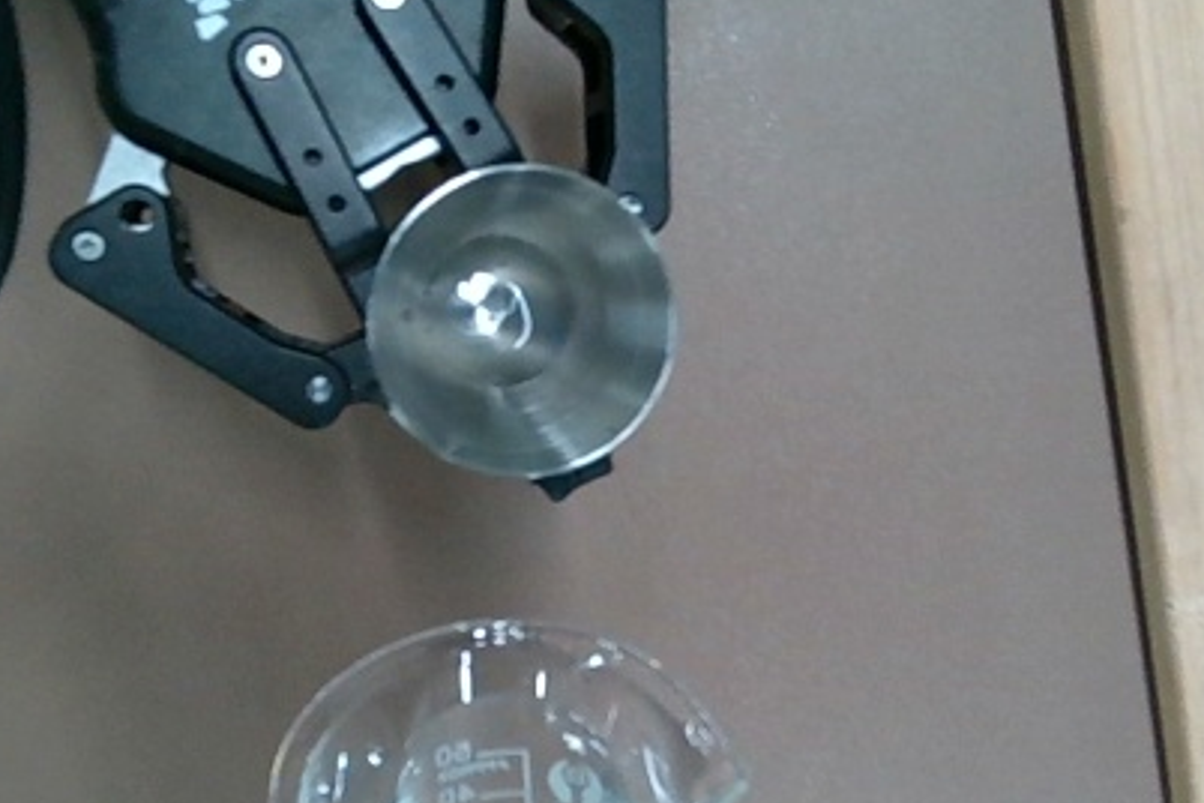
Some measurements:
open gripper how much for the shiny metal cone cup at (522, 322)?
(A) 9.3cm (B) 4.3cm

B

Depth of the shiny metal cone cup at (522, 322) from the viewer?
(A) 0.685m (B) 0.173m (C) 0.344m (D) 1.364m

B

